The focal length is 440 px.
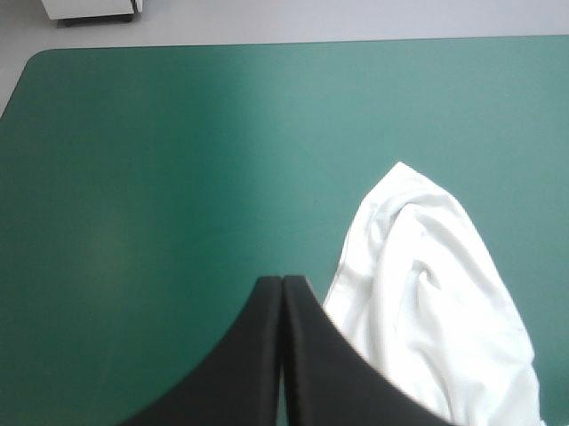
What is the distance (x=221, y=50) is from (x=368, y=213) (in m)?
0.35

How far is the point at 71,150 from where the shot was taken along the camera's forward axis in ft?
1.73

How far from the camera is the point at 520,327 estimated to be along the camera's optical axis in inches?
15.37

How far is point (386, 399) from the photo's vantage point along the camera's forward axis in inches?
2.54

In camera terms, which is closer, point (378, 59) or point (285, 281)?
point (285, 281)

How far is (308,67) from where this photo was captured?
623 millimetres

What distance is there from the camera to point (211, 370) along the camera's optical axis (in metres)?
0.07

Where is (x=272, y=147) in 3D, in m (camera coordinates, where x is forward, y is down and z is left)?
(0.528, -0.053, 0.010)

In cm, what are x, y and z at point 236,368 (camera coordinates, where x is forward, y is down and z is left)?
(7.4, 3.0, 0.7)

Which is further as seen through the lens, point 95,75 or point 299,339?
point 95,75

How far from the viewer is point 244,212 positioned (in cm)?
46.8

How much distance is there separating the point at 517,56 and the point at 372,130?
0.909ft

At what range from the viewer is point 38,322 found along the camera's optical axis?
0.40 meters

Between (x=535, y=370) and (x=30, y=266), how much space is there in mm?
465

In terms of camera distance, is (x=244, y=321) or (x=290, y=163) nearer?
(x=244, y=321)

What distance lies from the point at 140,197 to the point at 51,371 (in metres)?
0.19

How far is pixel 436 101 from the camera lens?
0.58 m
